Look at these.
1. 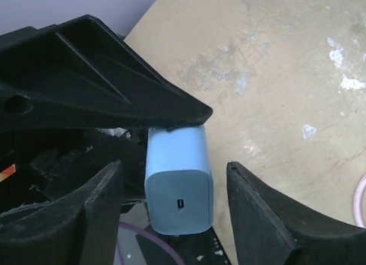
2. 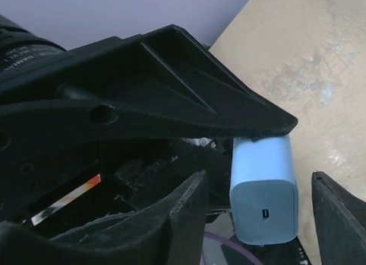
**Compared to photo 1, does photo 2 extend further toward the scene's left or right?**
Left.

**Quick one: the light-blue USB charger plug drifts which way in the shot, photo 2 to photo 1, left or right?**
Left.

